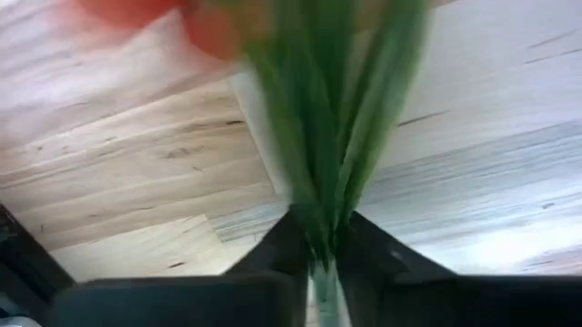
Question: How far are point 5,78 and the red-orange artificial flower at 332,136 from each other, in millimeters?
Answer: about 104 millimeters

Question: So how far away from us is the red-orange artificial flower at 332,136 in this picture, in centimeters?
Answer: about 9.3 centimeters

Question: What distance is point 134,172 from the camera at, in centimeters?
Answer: about 10.7 centimeters

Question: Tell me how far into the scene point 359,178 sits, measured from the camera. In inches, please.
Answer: about 4.0 inches

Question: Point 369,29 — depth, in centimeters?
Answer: about 8.0 centimeters

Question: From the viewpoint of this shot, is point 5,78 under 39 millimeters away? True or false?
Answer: false

